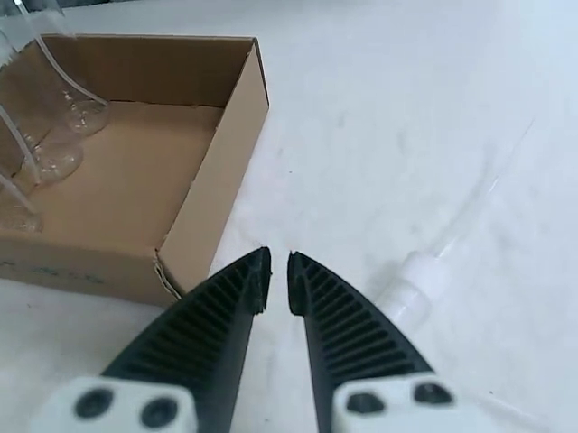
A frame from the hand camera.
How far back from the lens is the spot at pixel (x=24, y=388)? Roughly 18.4 cm from the viewpoint.
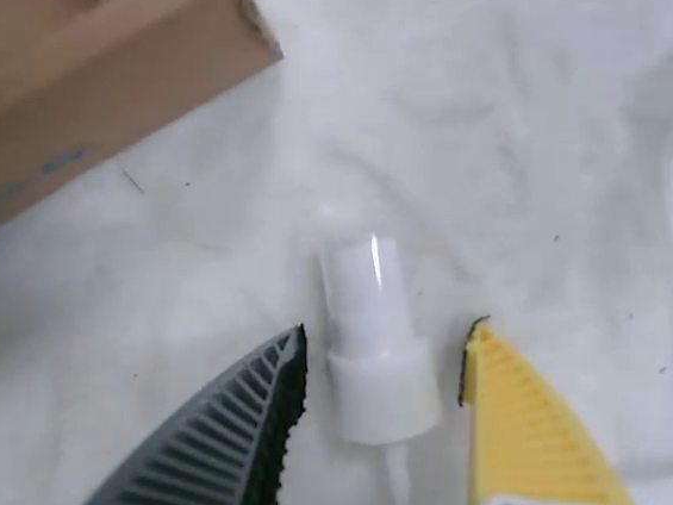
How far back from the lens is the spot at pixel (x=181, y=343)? Roughly 13.7 cm from the viewpoint.
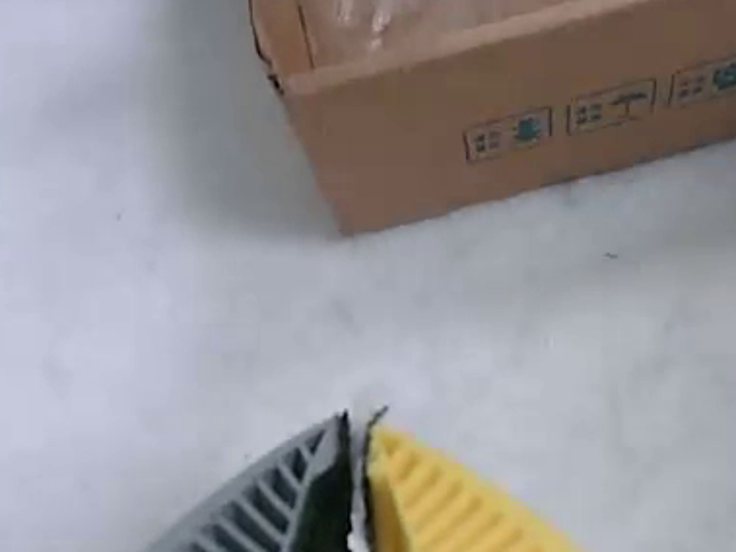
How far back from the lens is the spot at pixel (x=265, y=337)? Roughly 21.7 cm from the viewpoint.
